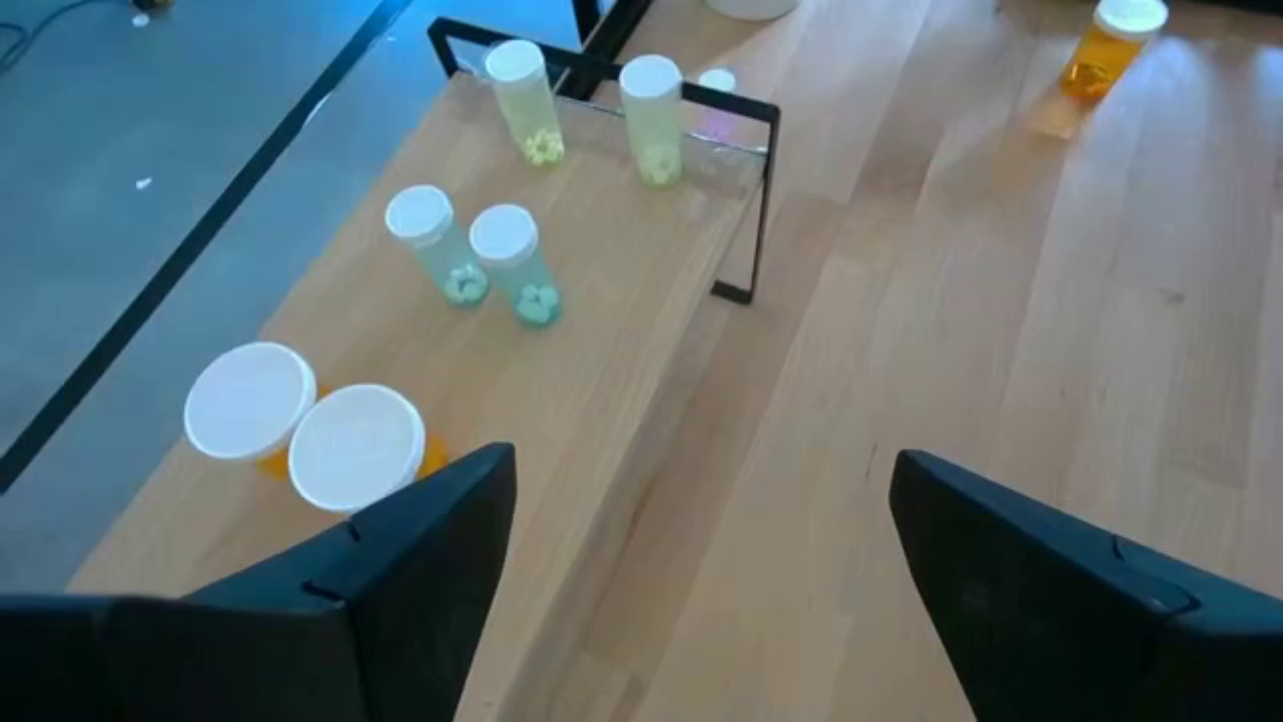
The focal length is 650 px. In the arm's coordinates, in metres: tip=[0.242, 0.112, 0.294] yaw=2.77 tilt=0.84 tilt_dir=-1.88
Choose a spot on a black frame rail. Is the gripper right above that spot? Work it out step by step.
Black frame rail: pixel (586, 67)
Where the gripper would land: (703, 642)
Error right in the image ≈ -0.052 m
Error up in the image ≈ 0.263 m
Image right, in the arm's axes = (cos(yaw), sin(yaw)) = (cos(2.77), sin(2.77)) = (-0.932, 0.363)
Image up, in the arm's axes = (-sin(yaw), cos(yaw)) = (-0.363, -0.932)
Move = error right × image right + error up × image up = -0.052 × (-0.932, 0.363) + 0.263 × (-0.363, -0.932) = (-0.047, -0.264) m
Target = tip + move = (0.242, 0.112) + (-0.047, -0.264) = (0.195, -0.152) m
Distance to move = √((-0.047)² + (-0.264)²) = 0.268 m
Lined up (within 0.02 m)? 0.268 ≥ 0.02, so no
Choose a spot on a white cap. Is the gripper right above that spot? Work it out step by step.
White cap: pixel (251, 398)
Where the gripper would land: (703, 642)
Error right in the image ≈ -0.162 m
Error up in the image ≈ 0.065 m
Image right, in the arm's axes = (cos(yaw), sin(yaw)) = (cos(2.77), sin(2.77)) = (-0.932, 0.363)
Image up, in the arm's axes = (-sin(yaw), cos(yaw)) = (-0.363, -0.932)
Move = error right × image right + error up × image up = -0.162 × (-0.932, 0.363) + 0.065 × (-0.363, -0.932) = (0.127, -0.119) m
Target = tip + move = (0.242, 0.112) + (0.127, -0.119) = (0.369, -0.007) m
Distance to move = √(0.127² + (-0.119)²) = 0.174 m
Lined up (within 0.02 m)? 0.174 ≥ 0.02, so no
